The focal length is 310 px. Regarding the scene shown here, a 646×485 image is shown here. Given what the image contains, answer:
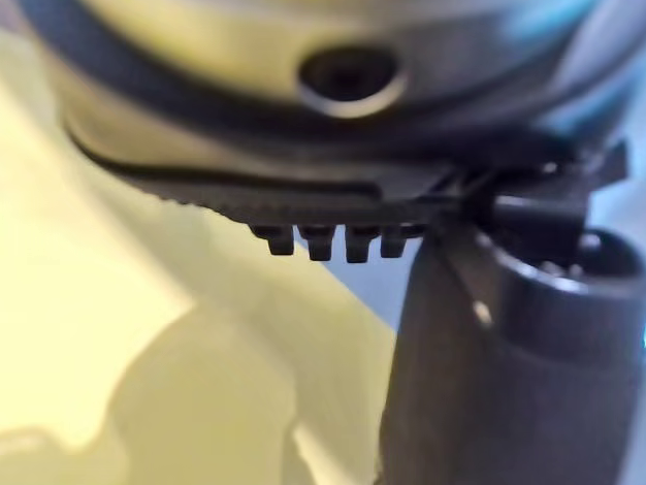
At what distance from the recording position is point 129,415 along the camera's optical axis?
12.9 centimetres

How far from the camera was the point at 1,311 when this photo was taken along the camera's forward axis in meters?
0.134

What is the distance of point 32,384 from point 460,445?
0.153m

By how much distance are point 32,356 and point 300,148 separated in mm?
150

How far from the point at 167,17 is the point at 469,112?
0.140 ft

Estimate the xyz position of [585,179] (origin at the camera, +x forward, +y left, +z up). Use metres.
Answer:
(0.050, -0.044, 0.011)

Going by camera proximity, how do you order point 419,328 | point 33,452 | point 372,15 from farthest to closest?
point 33,452, point 419,328, point 372,15

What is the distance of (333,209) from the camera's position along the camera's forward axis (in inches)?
2.80

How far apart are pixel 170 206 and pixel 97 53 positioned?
0.238 metres

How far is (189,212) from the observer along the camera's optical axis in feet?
0.896

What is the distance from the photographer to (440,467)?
0.063 m

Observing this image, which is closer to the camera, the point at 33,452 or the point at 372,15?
the point at 372,15

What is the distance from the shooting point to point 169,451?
12.7cm

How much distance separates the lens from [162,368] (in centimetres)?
15.2

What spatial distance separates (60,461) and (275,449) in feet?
0.281

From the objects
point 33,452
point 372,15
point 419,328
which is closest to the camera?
point 372,15

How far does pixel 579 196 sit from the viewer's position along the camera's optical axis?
1.87 inches

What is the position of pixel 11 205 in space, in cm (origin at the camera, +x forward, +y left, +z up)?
(17.7, 17.3, 2.0)

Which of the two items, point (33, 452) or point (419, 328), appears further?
point (33, 452)

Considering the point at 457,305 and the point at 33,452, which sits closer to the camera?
the point at 457,305

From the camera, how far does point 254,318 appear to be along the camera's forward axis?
217mm

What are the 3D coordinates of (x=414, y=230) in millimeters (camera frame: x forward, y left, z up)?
(83, -25, 3)

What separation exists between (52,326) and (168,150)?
0.450 feet
